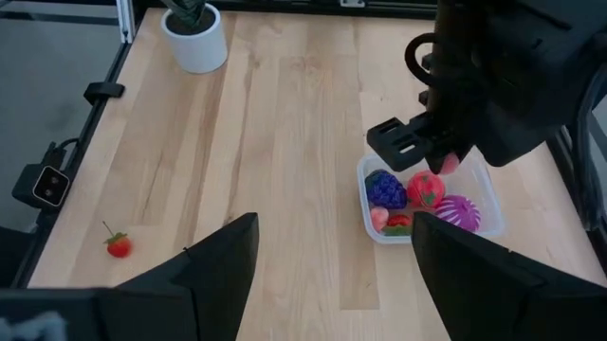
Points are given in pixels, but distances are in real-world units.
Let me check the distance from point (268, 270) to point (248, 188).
Approximately 11.9 centimeters
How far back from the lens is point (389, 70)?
Approximately 56.2 centimeters
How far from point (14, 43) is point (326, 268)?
Approximately 223.4 centimeters
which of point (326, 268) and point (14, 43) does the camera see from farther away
Point (14, 43)
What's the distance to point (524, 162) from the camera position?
Approximately 47.5 centimeters
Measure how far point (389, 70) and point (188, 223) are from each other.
Approximately 43.0 centimeters
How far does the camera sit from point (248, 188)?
Approximately 43.7 centimeters
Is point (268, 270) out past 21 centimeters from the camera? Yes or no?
Yes
